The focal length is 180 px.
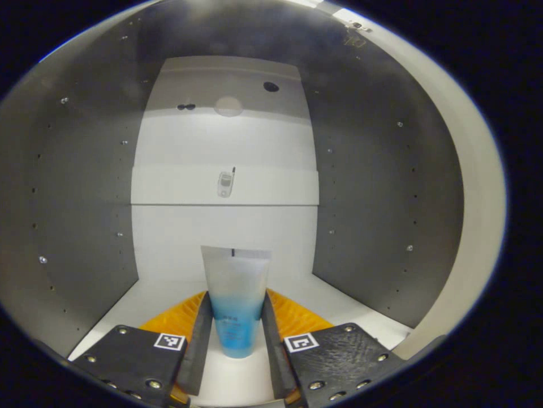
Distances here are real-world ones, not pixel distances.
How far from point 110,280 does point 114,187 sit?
16.5 cm

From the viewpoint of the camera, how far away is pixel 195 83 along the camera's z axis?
1.034 ft

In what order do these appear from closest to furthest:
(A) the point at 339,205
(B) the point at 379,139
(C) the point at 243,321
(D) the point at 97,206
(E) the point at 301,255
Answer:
(C) the point at 243,321
(D) the point at 97,206
(B) the point at 379,139
(A) the point at 339,205
(E) the point at 301,255

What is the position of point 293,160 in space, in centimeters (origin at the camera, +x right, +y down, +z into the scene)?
(4.9, -10.5, 37.4)

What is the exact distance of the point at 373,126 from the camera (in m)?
0.219

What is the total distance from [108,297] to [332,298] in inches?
13.49

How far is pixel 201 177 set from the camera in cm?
31.0

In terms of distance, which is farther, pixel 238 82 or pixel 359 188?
pixel 238 82

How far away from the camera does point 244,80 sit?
0.357 metres

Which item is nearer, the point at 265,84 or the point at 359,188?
the point at 359,188

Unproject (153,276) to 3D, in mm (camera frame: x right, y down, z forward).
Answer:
(-220, 162, 268)

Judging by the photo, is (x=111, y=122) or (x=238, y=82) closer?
(x=111, y=122)

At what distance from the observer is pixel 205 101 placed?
1.056 ft

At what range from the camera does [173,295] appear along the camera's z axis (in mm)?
234

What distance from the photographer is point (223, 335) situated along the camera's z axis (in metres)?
0.111

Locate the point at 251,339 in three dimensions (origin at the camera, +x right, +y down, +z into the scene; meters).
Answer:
(-0.009, 0.135, 0.116)

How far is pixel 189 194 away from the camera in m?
0.300

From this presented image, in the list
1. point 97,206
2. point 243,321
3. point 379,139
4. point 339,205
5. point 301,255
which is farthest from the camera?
point 301,255

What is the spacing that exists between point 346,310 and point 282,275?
17.5 centimetres

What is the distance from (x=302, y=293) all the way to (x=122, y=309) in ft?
0.958

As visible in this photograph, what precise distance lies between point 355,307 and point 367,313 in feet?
0.082

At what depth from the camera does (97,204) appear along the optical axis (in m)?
0.150

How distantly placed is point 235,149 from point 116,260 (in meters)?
0.313
